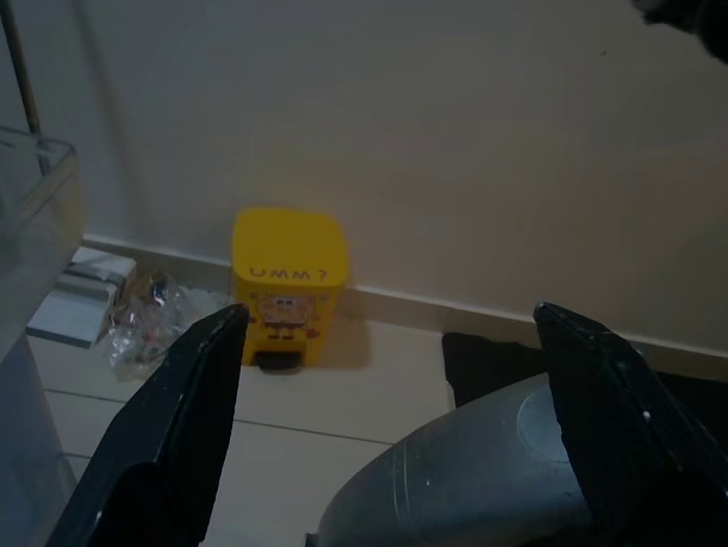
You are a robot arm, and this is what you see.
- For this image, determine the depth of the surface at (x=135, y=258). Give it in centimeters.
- Close to 111.9 cm.
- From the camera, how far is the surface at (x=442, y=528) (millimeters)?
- It's 297 mm away.
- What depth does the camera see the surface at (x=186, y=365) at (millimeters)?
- Roughly 81 mm.
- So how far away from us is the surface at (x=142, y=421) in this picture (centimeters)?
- The camera is 7.1 cm from the surface at (x=142, y=421).
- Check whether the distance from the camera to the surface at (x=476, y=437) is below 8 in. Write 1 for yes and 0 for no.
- 0
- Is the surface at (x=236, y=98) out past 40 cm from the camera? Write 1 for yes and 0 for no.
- 1
